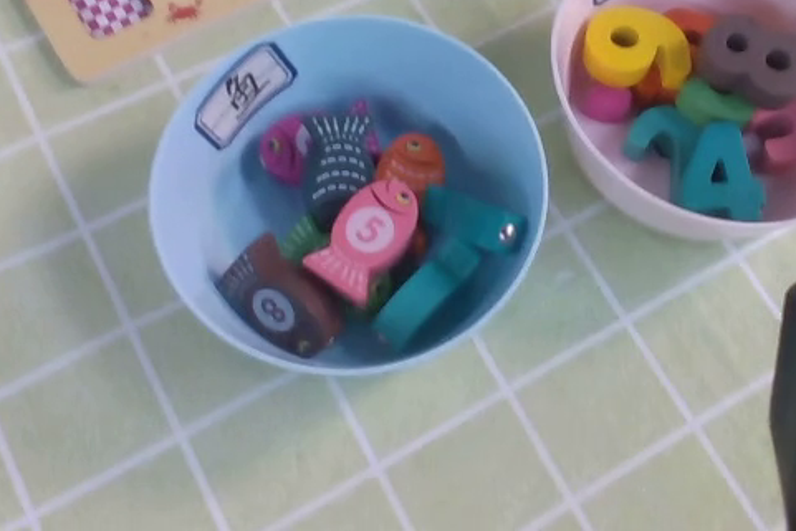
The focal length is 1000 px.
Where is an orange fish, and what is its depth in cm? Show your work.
Location: (412, 159)
Endpoints: (385, 151), (443, 175)
Apparent size = √((443 − 385)² + (175 − 151)²) = 63 px
Real size ≈ 2.1 cm
Depth = focal length × real size / apparent size = 1000 × 2.1 / 63 = 33.3 cm
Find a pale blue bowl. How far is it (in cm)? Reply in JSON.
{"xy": [424, 80], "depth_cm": 34.4}
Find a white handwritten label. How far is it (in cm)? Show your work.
Location: (262, 75)
Endpoints: (201, 133), (282, 55)
Apparent size = √((282 − 201)² + (133 − 55)²) = 112 px
Real size ≈ 3.6 cm
Depth = focal length × real size / apparent size = 1000 × 3.6 / 112 = 32.1 cm
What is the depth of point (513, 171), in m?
0.330
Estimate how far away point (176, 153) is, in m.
0.313
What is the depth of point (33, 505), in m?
0.304
